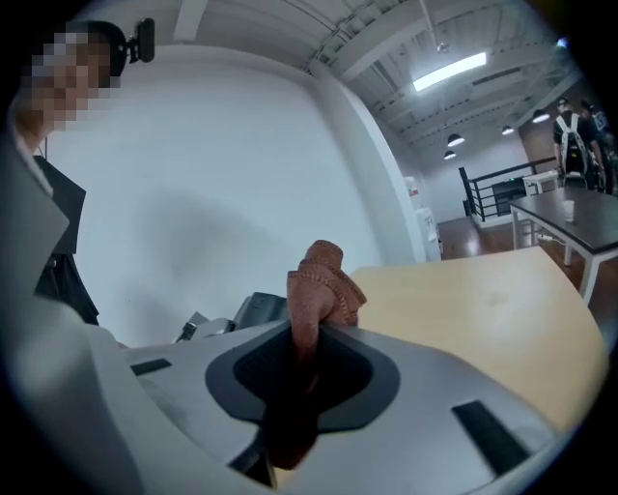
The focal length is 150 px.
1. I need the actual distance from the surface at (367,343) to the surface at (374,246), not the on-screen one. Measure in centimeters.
approx 122.4 cm
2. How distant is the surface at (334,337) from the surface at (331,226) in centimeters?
approx 83.9 cm
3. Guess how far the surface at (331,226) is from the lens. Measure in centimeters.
Estimated at 88.9 cm.
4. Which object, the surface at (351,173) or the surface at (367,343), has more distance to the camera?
The surface at (351,173) is further.
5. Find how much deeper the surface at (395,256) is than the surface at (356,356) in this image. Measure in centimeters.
Close to 117.6 cm.
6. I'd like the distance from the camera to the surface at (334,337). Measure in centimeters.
Around 7.7 cm.
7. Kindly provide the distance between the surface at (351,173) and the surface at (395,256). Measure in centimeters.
Looks like 84.7 cm.
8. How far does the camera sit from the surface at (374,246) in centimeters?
That's 117.5 cm.
